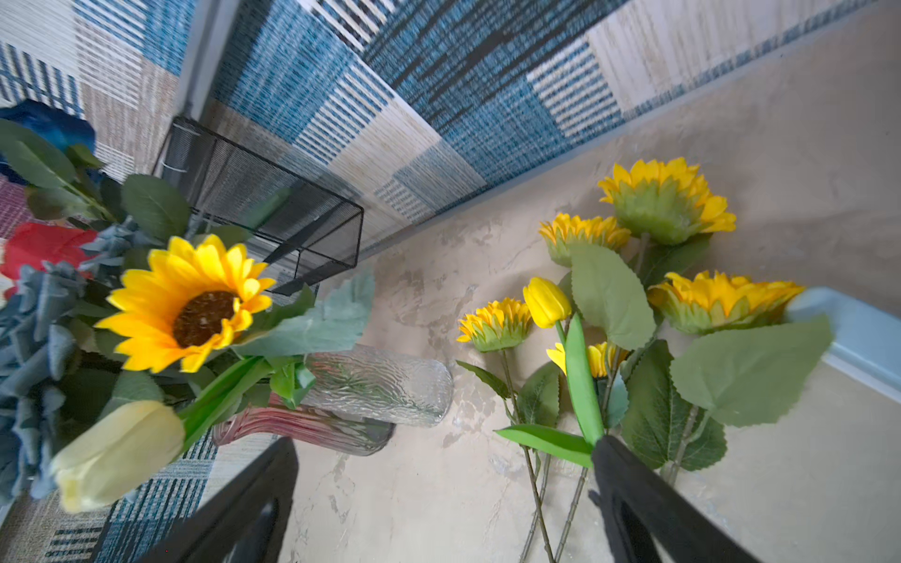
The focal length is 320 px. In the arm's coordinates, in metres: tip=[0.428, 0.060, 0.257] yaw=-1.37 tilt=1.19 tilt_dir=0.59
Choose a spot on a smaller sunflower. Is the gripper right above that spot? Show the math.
Smaller sunflower: pixel (721, 301)
Where the gripper would land: (667, 484)
Offset right in the picture ~ 0.077 m
Offset up in the picture ~ 0.093 m
Picture right, in the arm's axes = (cos(yaw), sin(yaw)) = (cos(-1.37), sin(-1.37)) = (0.199, -0.980)
Picture up, in the arm's axes = (-sin(yaw), cos(yaw)) = (0.980, 0.199)
Move = offset right * picture right + offset up * picture up = 0.077 * (0.199, -0.980) + 0.093 * (0.980, 0.199) = (0.106, -0.057) m
Target = tip + move = (0.428, 0.060) + (0.106, -0.057) = (0.534, 0.003) m
Distance to move = sqrt(0.106**2 + (-0.057)**2) = 0.120 m
Lined up (within 0.02 m)? 0.120 >= 0.02, so no
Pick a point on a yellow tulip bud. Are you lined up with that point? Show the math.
Yellow tulip bud: pixel (136, 440)
Where the gripper would land: (667, 484)
Offset right in the picture ~ -0.134 m
Offset up in the picture ~ 0.009 m
Picture right, in the arm's axes = (cos(yaw), sin(yaw)) = (cos(-1.37), sin(-1.37)) = (0.199, -0.980)
Picture up, in the arm's axes = (-sin(yaw), cos(yaw)) = (0.980, 0.199)
Move = offset right * picture right + offset up * picture up = -0.134 * (0.199, -0.980) + 0.009 * (0.980, 0.199) = (-0.018, 0.133) m
Target = tip + move = (0.428, 0.060) + (-0.018, 0.133) = (0.410, 0.193) m
Distance to move = sqrt((-0.018)**2 + 0.133**2) = 0.134 m
Lined up (within 0.02 m)? 0.134 >= 0.02, so no
